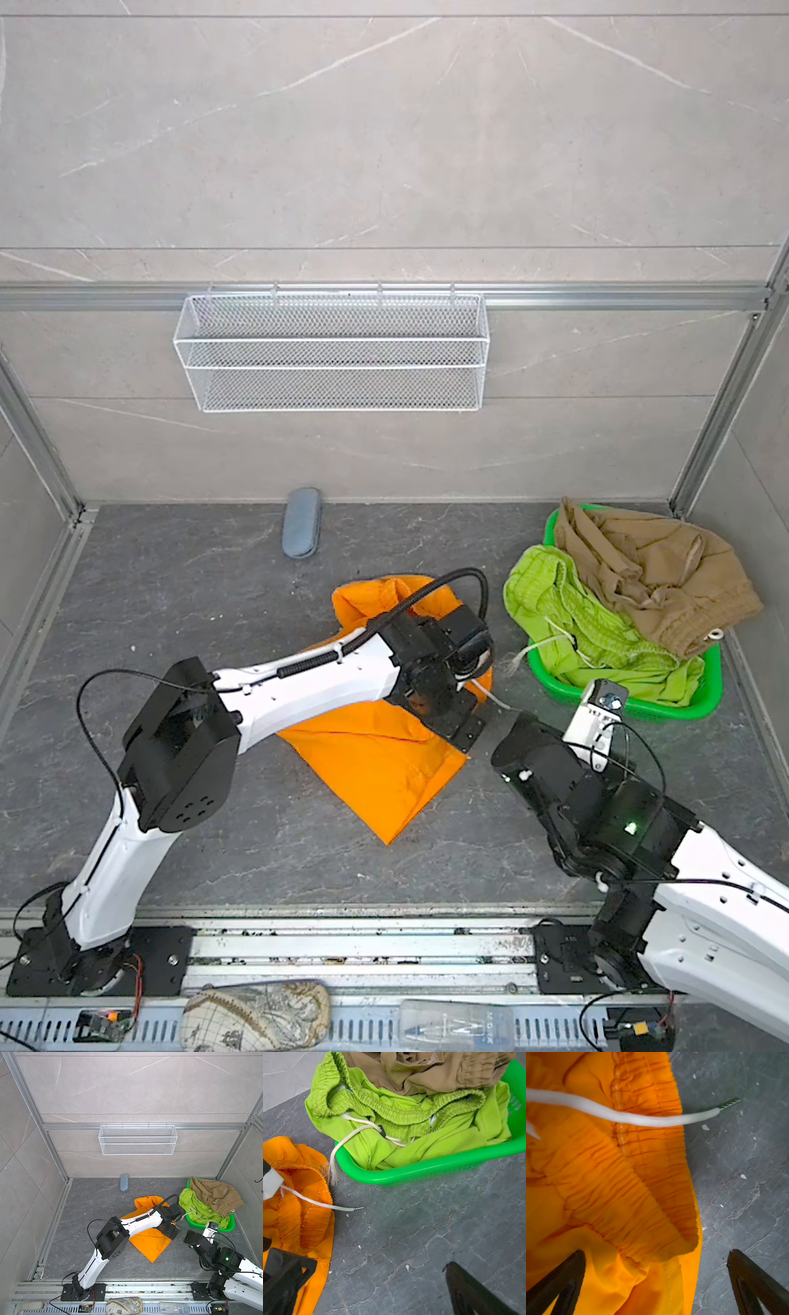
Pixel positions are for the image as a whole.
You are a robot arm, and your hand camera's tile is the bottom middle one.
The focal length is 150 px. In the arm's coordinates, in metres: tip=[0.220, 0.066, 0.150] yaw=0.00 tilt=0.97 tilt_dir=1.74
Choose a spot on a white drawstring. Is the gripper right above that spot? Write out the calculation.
White drawstring: pixel (318, 1203)
Where the gripper would land: (395, 1266)
Error right in the image ≈ -0.122 m
Error up in the image ≈ 0.092 m
Image right, in the arm's axes = (cos(yaw), sin(yaw)) = (cos(0.00), sin(0.00)) = (1.000, 0.000)
Image up, in the arm's axes = (-sin(yaw), cos(yaw)) = (0.000, 1.000)
Move = error right · image right + error up · image up = -0.122 · (1.000, 0.000) + 0.092 · (0.000, 1.000) = (-0.122, 0.092) m
Goal = tip + move = (0.220, 0.066) + (-0.122, 0.092) = (0.098, 0.158) m
Length of the move = √((-0.122)² + 0.092²) = 0.153 m
Lined up (within 0.02 m)? 0.153 ≥ 0.02, so no
